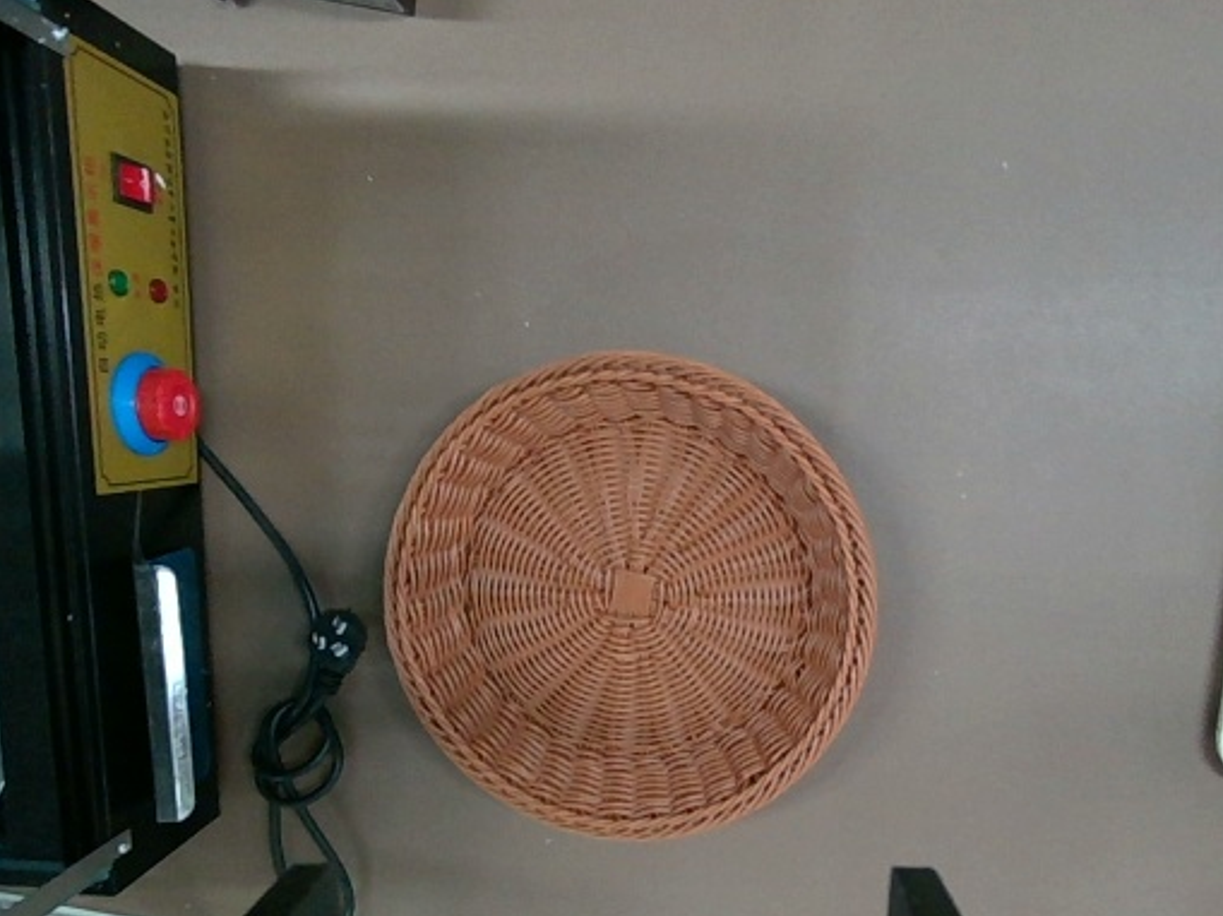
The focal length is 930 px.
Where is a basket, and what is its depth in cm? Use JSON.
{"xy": [633, 580], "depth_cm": 58.6}
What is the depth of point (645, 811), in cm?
58.5
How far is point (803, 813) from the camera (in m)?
0.624
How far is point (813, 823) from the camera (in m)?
0.625
